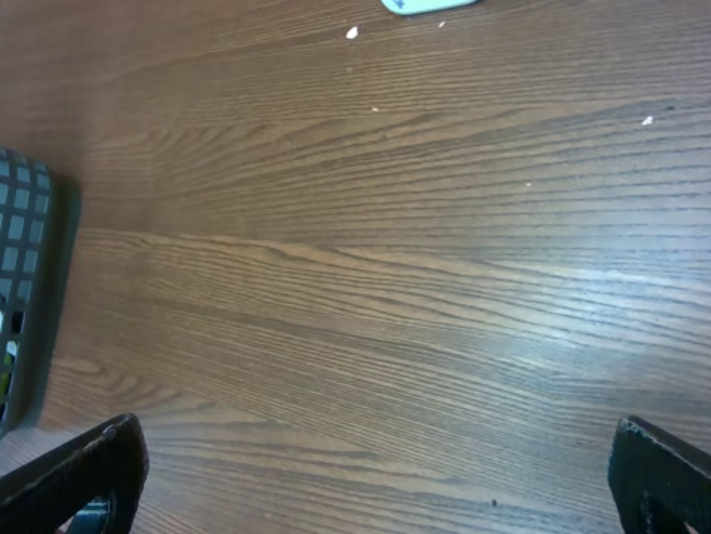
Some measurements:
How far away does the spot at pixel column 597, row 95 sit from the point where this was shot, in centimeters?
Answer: Somewhere near 33.5 cm.
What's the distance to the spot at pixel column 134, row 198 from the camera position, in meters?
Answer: 0.585 m or so.
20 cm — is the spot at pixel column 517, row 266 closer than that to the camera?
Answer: No.
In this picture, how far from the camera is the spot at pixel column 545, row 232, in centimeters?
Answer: Estimated at 34.2 cm.
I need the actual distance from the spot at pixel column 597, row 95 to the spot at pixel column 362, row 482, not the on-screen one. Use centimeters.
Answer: It comes to 34.7 cm.
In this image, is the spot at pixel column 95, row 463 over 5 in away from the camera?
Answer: No.
